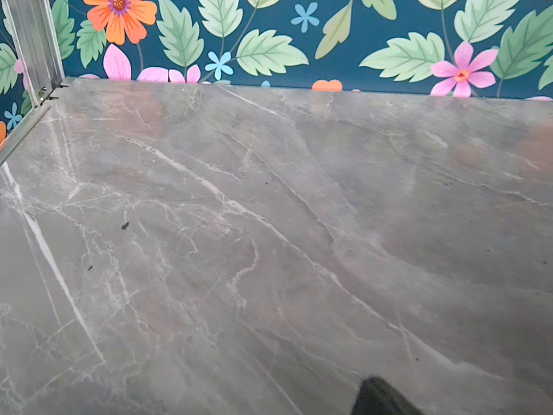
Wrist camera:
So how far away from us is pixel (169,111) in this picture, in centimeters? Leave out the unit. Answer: 36.6
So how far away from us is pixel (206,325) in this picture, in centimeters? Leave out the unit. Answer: 21.1
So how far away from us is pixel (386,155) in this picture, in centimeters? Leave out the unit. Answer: 34.9
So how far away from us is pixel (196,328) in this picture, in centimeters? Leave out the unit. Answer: 20.9
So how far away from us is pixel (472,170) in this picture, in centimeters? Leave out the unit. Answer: 34.6
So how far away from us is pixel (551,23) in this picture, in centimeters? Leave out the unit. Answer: 43.6
